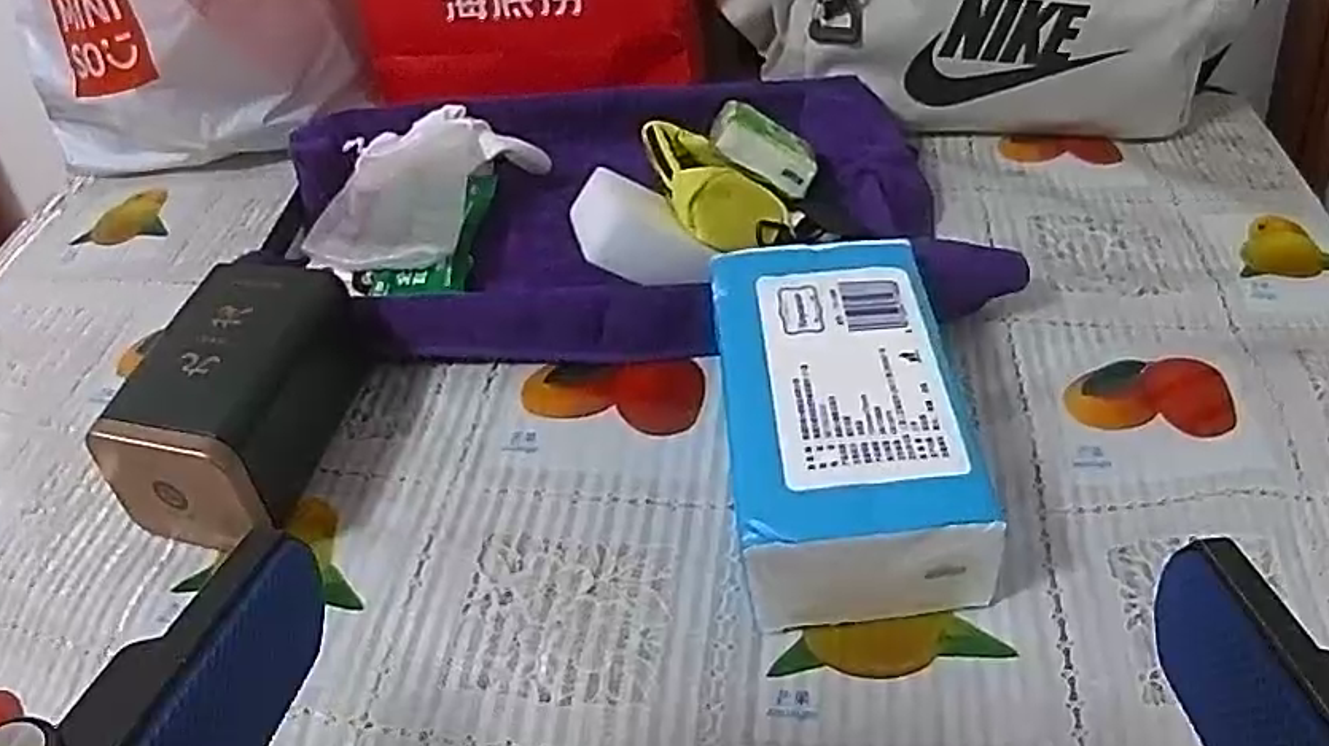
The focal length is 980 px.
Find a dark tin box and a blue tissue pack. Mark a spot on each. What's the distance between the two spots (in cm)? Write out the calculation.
Dark tin box: at (222, 411), depth ~ 34.5 cm
Blue tissue pack: at (858, 427), depth ~ 33.9 cm
Difference across the image ~ 24.5 cm
Depth difference = 34.5 - 33.9 = 0.6 cm
Straight-line distance = sqrt(difference across the image**2 + depth difference**2) = sqrt(24.5**2 + 0.6**2) = 24.5 cm
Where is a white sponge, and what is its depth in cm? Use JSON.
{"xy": [635, 228], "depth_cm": 43.3}
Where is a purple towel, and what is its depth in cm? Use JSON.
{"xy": [564, 315], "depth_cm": 43.9}
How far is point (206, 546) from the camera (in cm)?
36.3
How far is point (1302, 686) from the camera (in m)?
0.08
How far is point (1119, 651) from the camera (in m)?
0.32
